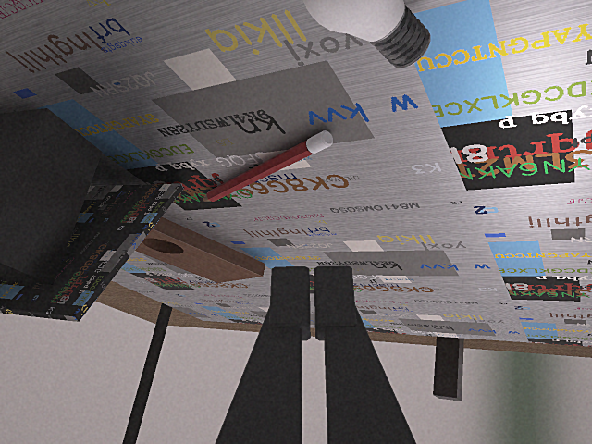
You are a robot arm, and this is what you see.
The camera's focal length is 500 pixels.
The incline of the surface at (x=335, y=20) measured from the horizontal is 11°.
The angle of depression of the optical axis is 23°.
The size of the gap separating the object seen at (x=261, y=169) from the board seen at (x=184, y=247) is 2.9 inches.
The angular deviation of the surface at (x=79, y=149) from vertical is 0°.
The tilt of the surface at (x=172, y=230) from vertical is 1°.
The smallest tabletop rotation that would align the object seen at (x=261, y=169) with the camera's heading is 35°.
